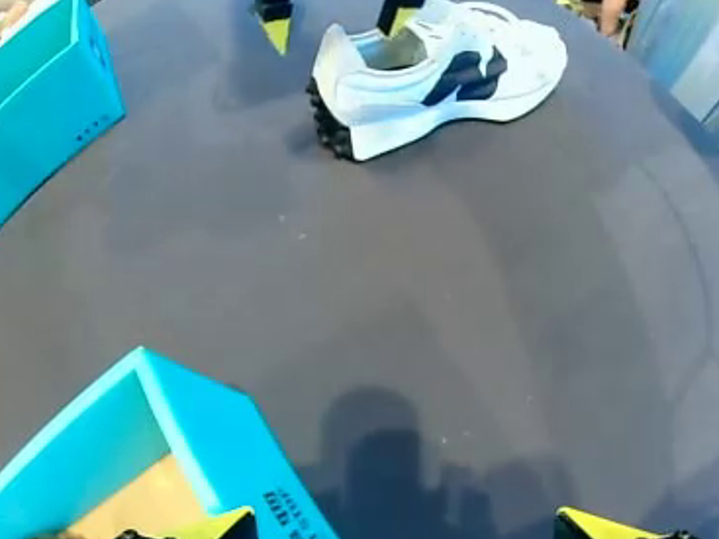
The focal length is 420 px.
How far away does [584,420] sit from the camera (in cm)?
26.5

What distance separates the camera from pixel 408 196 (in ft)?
1.175

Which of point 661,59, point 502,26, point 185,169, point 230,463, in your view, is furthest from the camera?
point 661,59

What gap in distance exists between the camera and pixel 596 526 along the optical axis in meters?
0.076

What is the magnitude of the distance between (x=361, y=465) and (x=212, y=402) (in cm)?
11.9

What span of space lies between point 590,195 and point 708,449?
26.4cm

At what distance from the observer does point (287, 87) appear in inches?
17.25

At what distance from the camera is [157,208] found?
380mm

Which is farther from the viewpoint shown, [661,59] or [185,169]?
[661,59]

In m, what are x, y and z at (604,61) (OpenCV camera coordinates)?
(0.317, -0.311, 0.451)

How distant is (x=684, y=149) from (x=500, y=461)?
17.23 inches

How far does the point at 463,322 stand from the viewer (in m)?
0.306

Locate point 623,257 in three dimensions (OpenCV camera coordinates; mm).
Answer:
(236, -21, 322)

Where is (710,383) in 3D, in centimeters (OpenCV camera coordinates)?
(31.6, 8.5, 26.5)

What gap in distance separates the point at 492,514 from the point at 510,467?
0.121 ft

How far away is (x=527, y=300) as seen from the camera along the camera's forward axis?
0.310 meters

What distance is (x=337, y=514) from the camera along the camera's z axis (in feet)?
0.827

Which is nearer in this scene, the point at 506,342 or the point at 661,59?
the point at 506,342

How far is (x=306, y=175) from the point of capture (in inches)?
14.83

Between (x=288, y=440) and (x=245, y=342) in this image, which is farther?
(x=245, y=342)

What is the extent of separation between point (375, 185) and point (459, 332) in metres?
0.151

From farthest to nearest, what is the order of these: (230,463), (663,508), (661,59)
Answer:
(661,59) > (663,508) > (230,463)

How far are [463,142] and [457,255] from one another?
0.128 m
